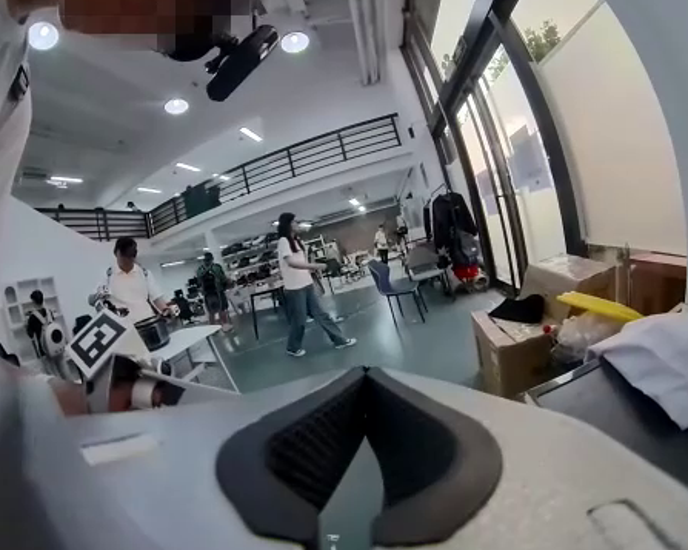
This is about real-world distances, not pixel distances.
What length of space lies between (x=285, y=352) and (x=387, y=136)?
443.7 cm

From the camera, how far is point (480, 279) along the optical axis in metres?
2.715

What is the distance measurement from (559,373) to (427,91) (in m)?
4.176

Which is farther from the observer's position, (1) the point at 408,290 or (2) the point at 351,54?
(2) the point at 351,54

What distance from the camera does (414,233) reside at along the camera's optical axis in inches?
147.15

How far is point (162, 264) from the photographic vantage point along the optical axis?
627.1 centimetres

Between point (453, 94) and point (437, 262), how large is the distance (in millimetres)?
2130

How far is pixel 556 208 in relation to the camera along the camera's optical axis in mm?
1222

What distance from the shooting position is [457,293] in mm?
2944

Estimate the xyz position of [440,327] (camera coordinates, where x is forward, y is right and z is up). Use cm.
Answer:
(226.6, 99.2, -55.4)

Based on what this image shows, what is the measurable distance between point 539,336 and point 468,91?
2.399 meters

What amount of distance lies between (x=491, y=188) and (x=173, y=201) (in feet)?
24.132

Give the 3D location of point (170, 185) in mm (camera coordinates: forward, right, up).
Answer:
(5976, -5340, 2587)

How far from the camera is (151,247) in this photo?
575.6cm

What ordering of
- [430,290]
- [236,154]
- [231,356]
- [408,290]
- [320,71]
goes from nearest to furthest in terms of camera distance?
[408,290] → [231,356] → [430,290] → [320,71] → [236,154]

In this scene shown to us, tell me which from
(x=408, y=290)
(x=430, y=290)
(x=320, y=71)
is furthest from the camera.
(x=320, y=71)

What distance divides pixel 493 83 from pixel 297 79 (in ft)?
14.587

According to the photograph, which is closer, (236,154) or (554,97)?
(554,97)

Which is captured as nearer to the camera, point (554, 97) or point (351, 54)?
point (554, 97)

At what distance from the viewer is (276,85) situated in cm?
416.7

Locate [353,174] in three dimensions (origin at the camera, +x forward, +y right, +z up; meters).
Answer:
(4.572, 0.170, 2.078)

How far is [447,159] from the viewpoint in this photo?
325.5cm

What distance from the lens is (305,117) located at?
466.5 centimetres
